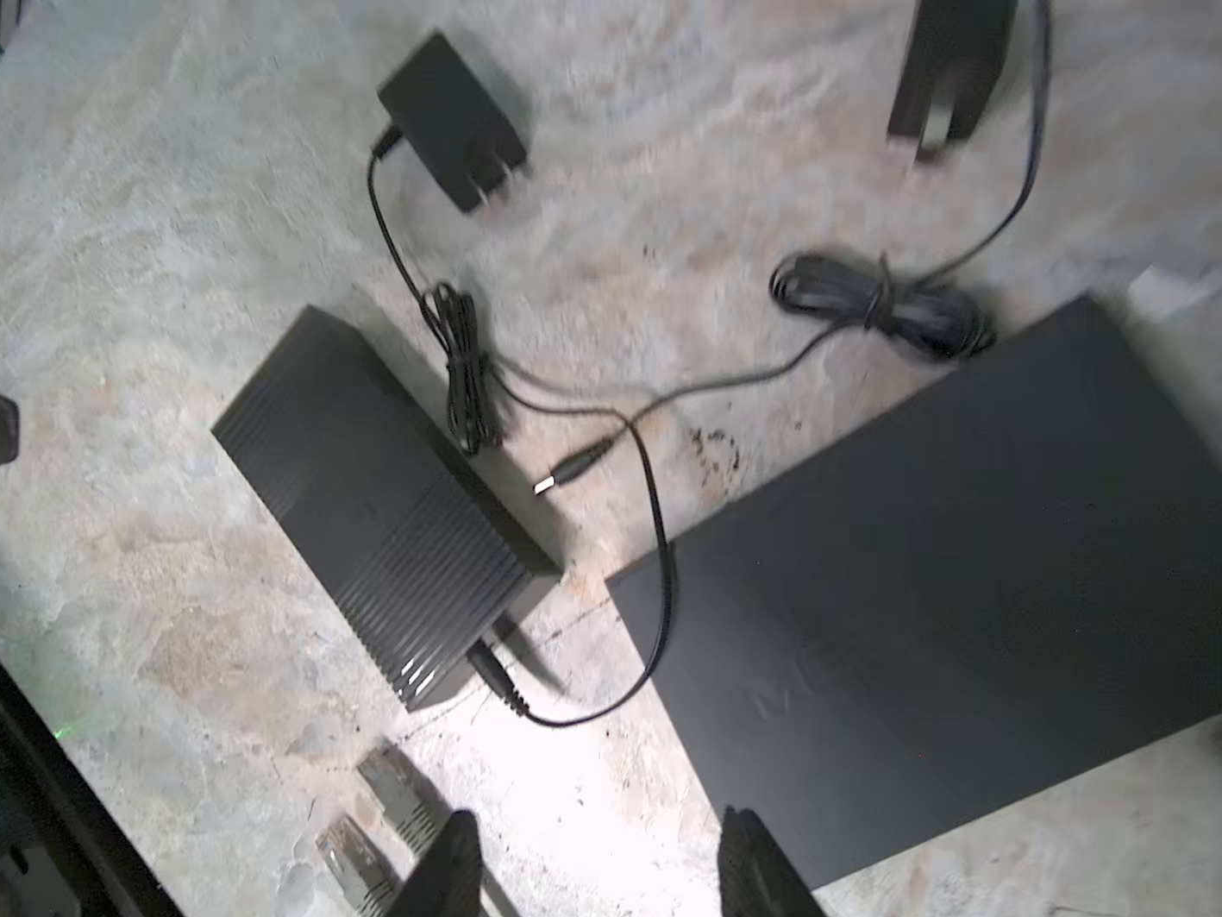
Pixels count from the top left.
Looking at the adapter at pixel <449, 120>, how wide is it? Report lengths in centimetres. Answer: Close to 3.4 centimetres.
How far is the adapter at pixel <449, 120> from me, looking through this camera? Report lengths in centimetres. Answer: Somewhere near 22.1 centimetres.
